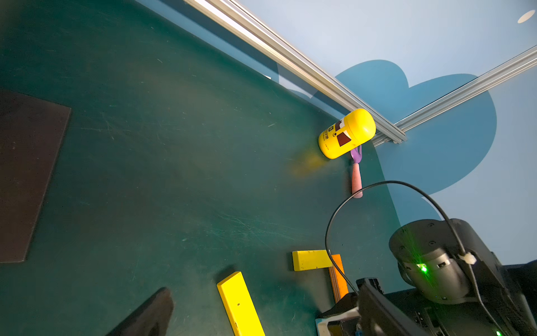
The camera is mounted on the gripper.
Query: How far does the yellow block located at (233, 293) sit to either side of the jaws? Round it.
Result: left: 0.04 meters
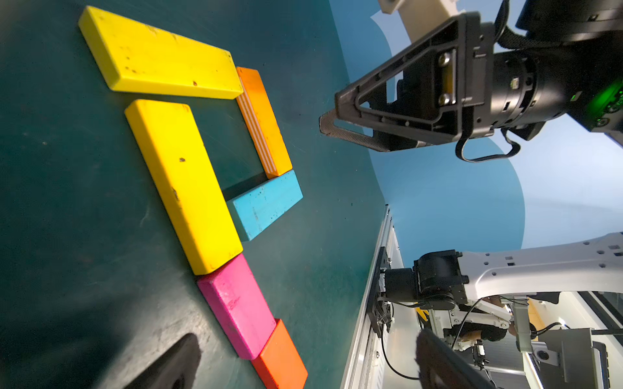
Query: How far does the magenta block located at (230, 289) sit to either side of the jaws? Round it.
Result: left: 0.05 meters
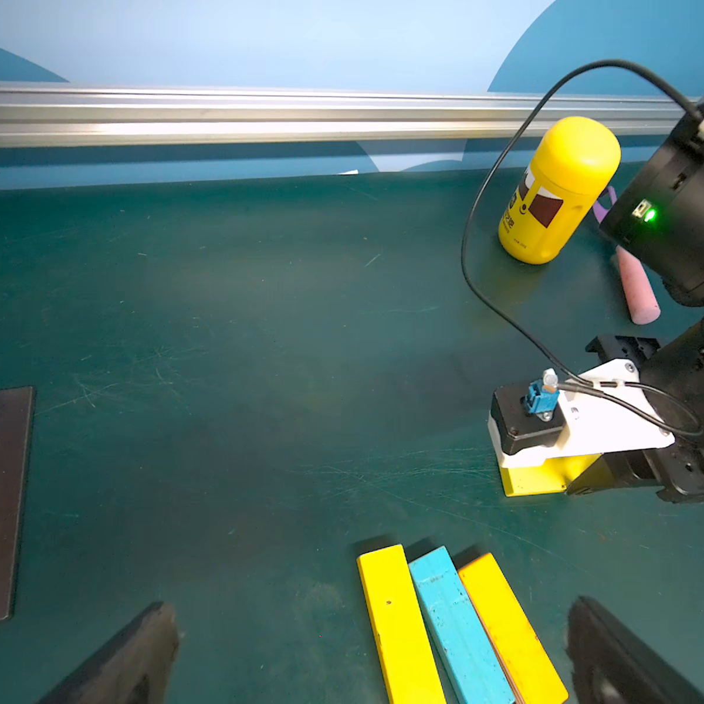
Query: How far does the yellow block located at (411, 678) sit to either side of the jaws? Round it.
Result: right: 0.02 meters
